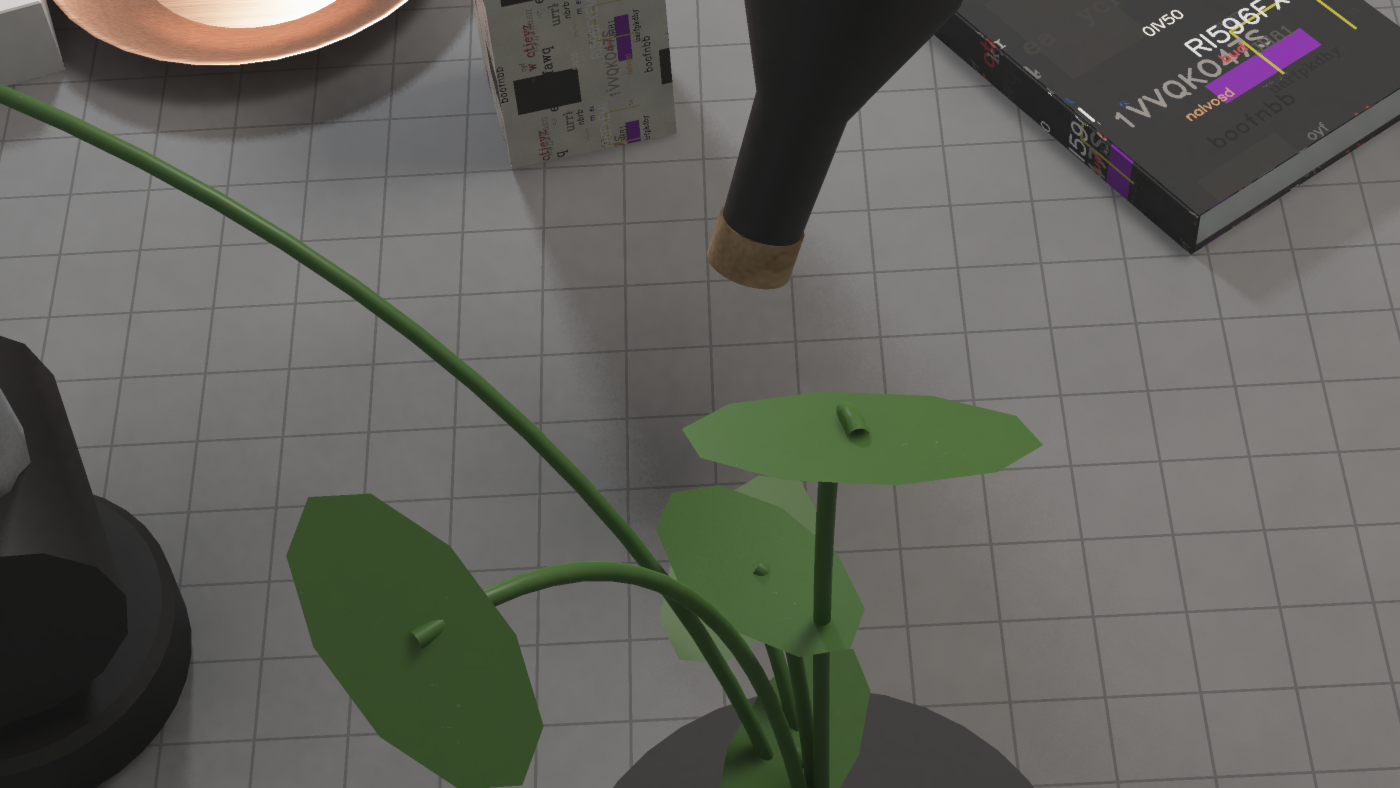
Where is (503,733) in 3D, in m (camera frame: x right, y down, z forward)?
(-0.036, 0.063, 0.453)

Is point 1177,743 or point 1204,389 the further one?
point 1204,389

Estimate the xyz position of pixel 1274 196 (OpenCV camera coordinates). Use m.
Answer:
(0.236, -0.081, 1.007)

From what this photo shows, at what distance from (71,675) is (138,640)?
4.0 centimetres

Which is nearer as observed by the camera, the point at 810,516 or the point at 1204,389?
the point at 810,516

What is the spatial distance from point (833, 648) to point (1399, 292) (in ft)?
1.667

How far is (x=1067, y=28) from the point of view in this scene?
1.041 meters

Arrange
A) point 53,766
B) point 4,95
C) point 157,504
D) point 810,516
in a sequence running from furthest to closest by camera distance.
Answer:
1. point 157,504
2. point 53,766
3. point 810,516
4. point 4,95

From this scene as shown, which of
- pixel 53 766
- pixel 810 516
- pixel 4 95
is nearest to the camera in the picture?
pixel 4 95

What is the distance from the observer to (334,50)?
1.089m

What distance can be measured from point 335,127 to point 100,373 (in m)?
0.155

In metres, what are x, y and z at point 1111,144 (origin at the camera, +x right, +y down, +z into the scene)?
(0.168, -0.102, 1.001)

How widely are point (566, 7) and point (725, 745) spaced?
36.8 centimetres

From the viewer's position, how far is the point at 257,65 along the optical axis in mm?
1086

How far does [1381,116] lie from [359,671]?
0.688 metres

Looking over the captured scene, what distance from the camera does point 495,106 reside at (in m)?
1.056

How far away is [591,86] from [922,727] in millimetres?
386

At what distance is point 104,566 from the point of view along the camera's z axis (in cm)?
79.9

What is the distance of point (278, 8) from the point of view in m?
1.101

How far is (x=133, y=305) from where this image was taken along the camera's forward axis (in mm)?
1004

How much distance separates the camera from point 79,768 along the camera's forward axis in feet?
2.793

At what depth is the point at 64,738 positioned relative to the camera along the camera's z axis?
841 mm

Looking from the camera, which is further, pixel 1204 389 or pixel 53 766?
pixel 1204 389
